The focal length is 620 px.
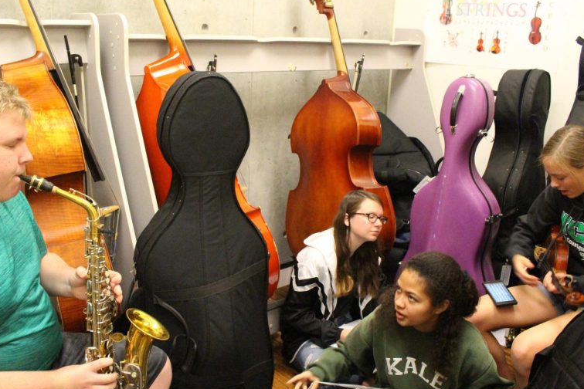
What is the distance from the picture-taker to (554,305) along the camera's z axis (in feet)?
7.02

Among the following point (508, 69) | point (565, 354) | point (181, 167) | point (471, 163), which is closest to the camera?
point (565, 354)

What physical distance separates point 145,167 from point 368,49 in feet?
4.91

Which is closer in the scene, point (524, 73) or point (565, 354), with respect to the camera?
point (565, 354)

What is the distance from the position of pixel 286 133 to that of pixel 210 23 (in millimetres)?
703

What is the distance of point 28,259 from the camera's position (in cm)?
147

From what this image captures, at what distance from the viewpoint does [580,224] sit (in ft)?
6.80

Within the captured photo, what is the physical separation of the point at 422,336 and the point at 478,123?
1.05 m

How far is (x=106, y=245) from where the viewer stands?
1.98 meters

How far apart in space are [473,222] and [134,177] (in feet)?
4.32

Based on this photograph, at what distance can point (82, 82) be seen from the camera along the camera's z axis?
216 centimetres

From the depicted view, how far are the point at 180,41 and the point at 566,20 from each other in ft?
5.92

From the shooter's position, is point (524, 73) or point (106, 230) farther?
point (524, 73)

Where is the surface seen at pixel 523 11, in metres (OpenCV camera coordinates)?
(1.11, -0.88, 3.00)

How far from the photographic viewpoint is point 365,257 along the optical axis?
235cm

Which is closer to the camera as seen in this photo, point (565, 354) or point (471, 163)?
point (565, 354)

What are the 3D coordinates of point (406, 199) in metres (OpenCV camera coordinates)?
(0.53, 0.02, 2.89)

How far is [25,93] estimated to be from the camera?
6.02ft

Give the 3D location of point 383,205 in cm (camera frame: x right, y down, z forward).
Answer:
(38, 5, 258)

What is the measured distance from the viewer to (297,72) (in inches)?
121

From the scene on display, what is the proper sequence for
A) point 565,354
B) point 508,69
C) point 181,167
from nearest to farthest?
point 565,354
point 181,167
point 508,69

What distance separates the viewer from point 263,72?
9.49 feet

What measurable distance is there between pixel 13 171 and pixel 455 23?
2.57 m
